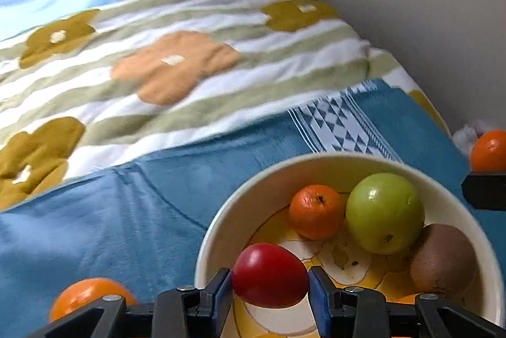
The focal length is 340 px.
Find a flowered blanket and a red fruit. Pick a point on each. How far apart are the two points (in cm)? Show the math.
Flowered blanket: pixel (167, 65), depth ≈ 69.5 cm
Red fruit: pixel (270, 282), depth ≈ 13.7 cm
Difference across the image ≈ 40.6 cm
Depth difference = 69.5 - 13.7 = 55.8 cm
Straight-line distance = √(difference across the image² + depth difference²) = √(40.6² + 55.8²) = 69.0 cm
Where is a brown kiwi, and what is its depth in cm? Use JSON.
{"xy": [443, 261], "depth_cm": 18.5}
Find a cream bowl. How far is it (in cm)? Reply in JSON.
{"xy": [482, 243], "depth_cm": 20.9}
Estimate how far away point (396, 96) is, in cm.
34.2
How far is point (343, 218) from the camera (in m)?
0.226
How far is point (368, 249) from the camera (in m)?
0.216
